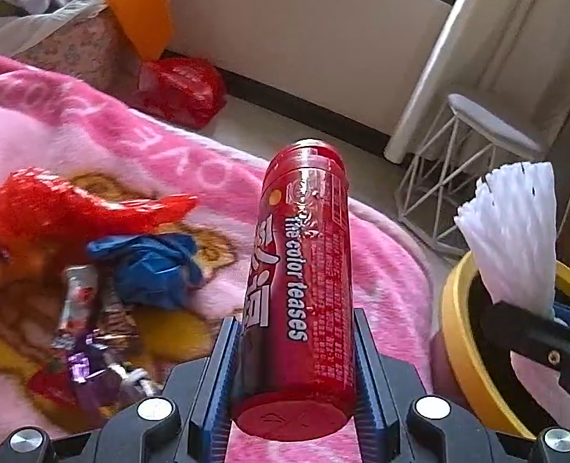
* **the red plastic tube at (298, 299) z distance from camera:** 4 inches
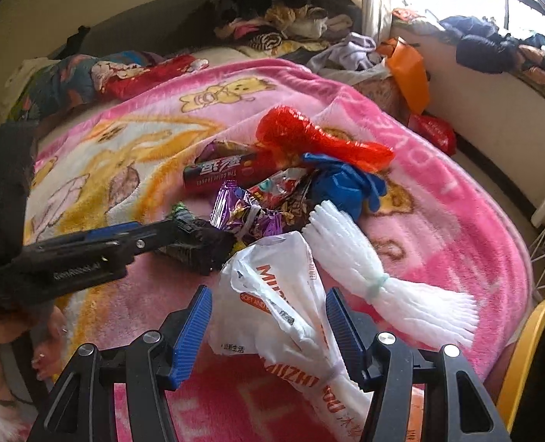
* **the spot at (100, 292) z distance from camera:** 6 inches
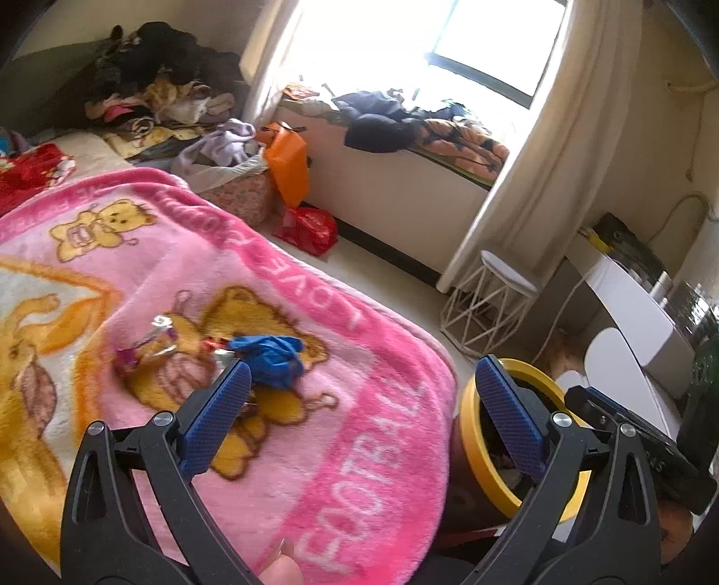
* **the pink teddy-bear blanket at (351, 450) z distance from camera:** 9 inches
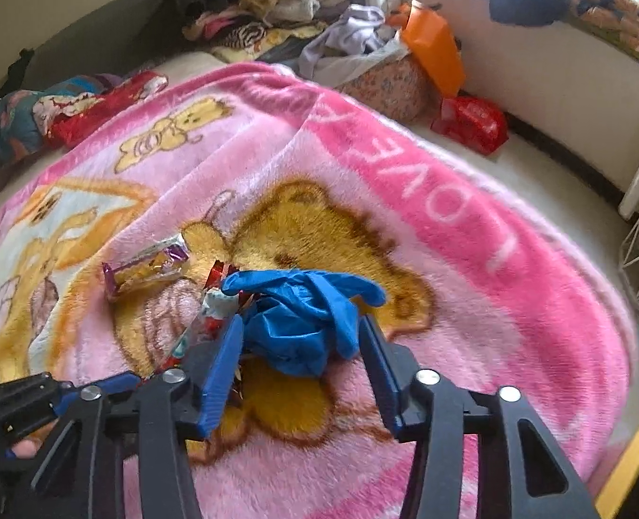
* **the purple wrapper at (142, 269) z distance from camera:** 7 inches
